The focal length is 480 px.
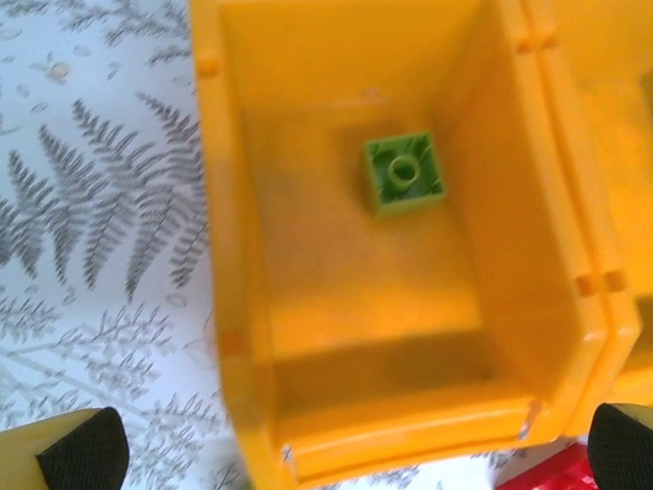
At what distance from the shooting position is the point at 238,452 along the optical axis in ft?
0.668

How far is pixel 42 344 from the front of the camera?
210 millimetres

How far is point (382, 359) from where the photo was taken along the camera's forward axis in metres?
0.214

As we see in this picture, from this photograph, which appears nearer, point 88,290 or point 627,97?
point 88,290

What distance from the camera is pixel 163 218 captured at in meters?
0.226

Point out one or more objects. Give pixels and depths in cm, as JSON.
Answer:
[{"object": "lime green brick", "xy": [404, 173], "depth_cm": 22.1}]

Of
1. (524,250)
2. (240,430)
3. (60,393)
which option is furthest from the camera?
(60,393)

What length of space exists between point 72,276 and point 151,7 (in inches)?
5.63

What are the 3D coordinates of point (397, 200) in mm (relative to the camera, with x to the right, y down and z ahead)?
(33, -20, 218)

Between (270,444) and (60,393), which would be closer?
(270,444)

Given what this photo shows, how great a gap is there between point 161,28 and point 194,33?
4.17 inches

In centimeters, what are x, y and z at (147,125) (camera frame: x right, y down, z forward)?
(-8.7, -5.8, 23.6)

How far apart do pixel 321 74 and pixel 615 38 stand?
0.457 feet

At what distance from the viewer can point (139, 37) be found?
24.7cm

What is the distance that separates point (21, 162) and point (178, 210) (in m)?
0.077

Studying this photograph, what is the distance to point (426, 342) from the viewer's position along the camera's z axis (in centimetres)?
21.7

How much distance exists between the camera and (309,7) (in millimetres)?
167

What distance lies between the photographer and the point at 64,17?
247mm
